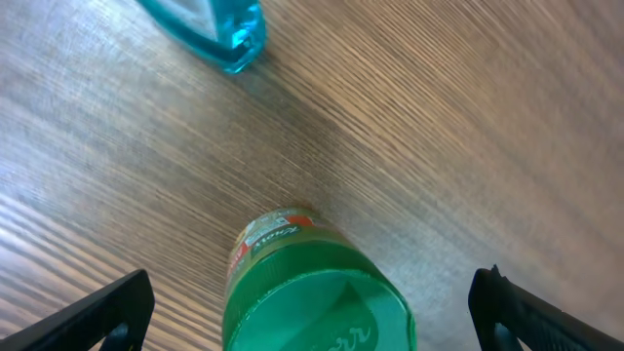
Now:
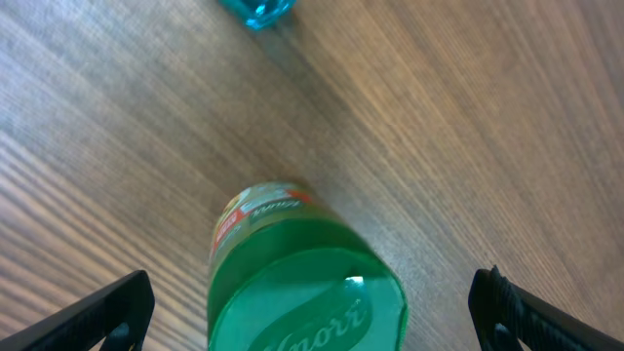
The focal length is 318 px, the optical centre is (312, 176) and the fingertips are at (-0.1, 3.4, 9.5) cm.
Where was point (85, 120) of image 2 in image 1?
[97, 185]
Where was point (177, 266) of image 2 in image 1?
[199, 304]
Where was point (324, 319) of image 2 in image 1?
[330, 339]
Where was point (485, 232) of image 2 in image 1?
[504, 223]
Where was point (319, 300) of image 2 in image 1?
[320, 322]
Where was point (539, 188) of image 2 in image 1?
[553, 168]
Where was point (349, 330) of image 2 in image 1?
[357, 346]
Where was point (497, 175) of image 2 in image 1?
[503, 162]
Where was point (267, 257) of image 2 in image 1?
[269, 284]
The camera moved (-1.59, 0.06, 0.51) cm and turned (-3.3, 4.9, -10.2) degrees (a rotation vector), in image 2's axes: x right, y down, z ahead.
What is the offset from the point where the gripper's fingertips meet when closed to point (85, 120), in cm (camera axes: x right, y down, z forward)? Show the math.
Match in image 1: (97, 185)
Lens distortion: small
Corrected for the turn = (97, 185) rotated by (3.3, -4.9, 10.2) degrees = (58, 123)
Shift in x = 58 - 85 = -27 px
Pixels from centre = 58 - 312 = -254 px
Depth = (focal length * move right - pixels from centre * move ahead) / shift = (318 * (-1.59) - (-254) * 0.51) / (-27) = (-505.62 - (-129.54)) / (-27) = -376.08 / (-27) = 13.9 cm
Right of the camera ≈ -10.1 cm
Down from the camera ≈ -2.5 cm
From the fingertips = (right, down, depth) - fingertips = (-10.1, -2.5, 13.9) - (-0.1, 3.4, 9.5) = (-10.0, -5.9, 4.4) cm
Would closing now pinch that exact spot? no
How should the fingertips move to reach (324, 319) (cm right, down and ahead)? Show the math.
Match in image 1: (330, 339)
Lens distortion: small
Corrected for the turn = (330, 339) rotated by (3.3, -4.9, 10.2) degrees = (276, 315)
Shift in x = 276 - 324 = -48 px
Pixels from centre = 276 - 312 = -36 px
Depth = (focal length * move right - pixels from centre * move ahead) / shift = (318 * (-1.59) - (-36) * 0.51) / (-48) = (-505.62 - (-18.36)) / (-48) = -487.26 / (-48) = 10.2 cm
Right of the camera = (x - centre x) * depth / focal length = (324 - 312) * 10.2 / 318 = 0.4 cm
Down from the camera = (y - centre y) * depth / focal length = (319 - 176) * 10.2 / 318 = 4.6 cm
From the fingertips = (right, down, depth) - fingertips = (0.4, 4.6, 10.2) - (-0.1, 3.4, 9.5) = (0.5, 1.2, 0.7) cm
Would closing now pinch that exact spot? maybe
